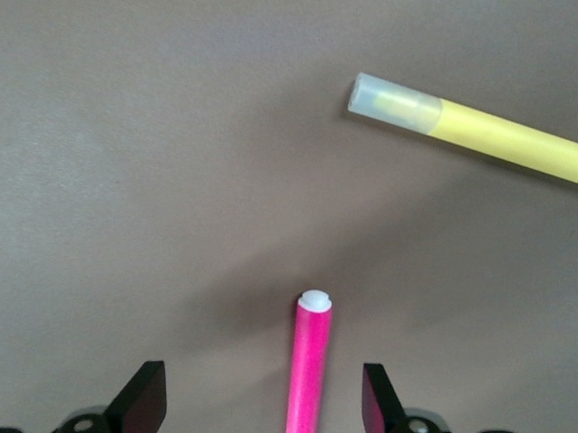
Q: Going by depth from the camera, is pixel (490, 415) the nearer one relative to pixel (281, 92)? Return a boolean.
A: False
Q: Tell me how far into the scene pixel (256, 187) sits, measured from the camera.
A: 17.8 cm.
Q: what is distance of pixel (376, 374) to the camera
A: 13.9 cm.
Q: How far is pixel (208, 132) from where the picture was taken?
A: 17.3 cm.
